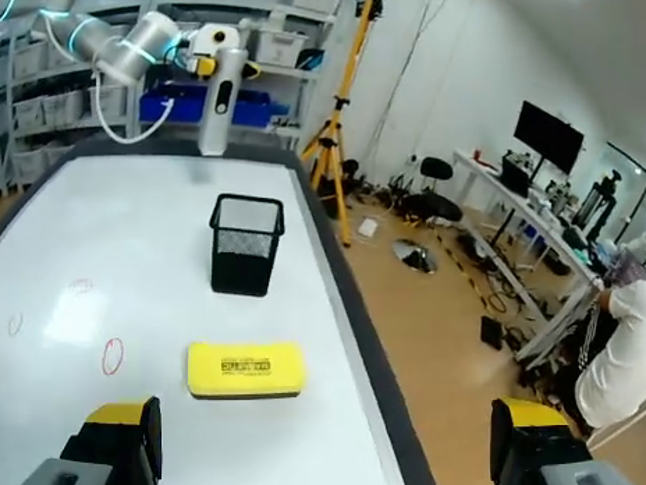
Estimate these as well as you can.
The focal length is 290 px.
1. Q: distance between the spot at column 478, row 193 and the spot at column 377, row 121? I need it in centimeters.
162.3 centimeters
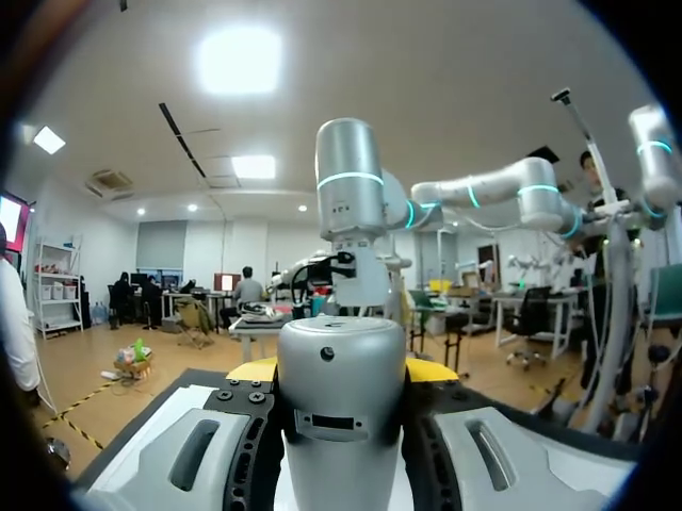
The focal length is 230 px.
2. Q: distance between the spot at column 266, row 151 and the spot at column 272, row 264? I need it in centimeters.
248.0 centimeters
